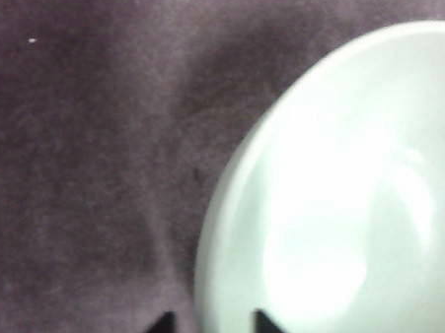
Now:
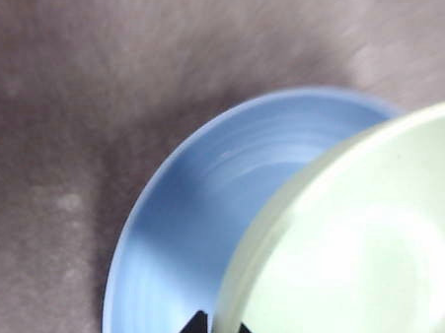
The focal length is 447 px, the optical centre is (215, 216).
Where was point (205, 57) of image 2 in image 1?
out of view
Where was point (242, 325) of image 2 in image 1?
on the gripper
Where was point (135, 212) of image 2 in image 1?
out of view
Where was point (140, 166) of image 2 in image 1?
out of view
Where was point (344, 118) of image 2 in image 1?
out of view
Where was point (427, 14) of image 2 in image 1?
out of view
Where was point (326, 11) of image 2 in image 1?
out of view
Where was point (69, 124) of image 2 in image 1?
out of view
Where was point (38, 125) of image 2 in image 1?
out of view
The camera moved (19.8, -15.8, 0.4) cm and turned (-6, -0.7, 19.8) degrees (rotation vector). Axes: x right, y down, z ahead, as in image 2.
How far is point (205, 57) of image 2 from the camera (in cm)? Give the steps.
Match in image 1: out of view, so can't triangulate
Depth ≈ 21.7 cm
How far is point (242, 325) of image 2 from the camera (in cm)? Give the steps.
Match in image 1: it moves with the camera, so can't triangulate
Depth ≈ 10.8 cm
